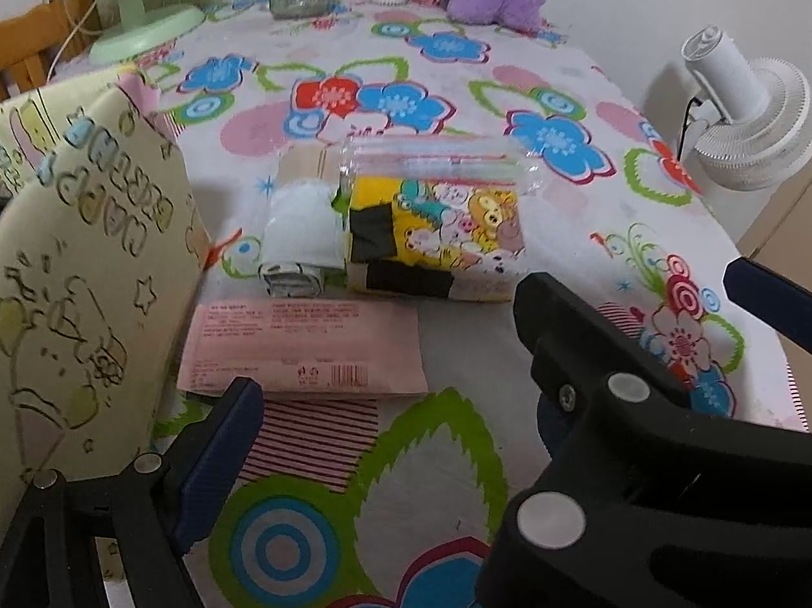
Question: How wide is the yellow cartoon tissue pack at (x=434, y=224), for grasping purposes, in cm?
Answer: Best guess: 7.4 cm.

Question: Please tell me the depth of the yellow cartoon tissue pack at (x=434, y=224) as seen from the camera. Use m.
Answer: That's 0.162 m.

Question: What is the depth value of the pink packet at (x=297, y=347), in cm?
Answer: 14.3 cm, roughly.

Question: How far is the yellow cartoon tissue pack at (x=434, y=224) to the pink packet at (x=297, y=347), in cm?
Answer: My estimate is 7.3 cm.

